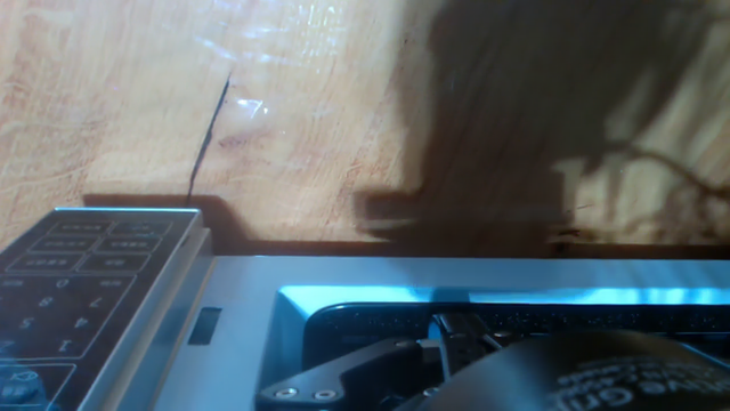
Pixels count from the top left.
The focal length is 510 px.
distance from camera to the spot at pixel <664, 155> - 0.32 m
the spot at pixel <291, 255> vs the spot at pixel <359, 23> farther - the spot at pixel <291, 255>
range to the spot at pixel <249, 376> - 0.21 m
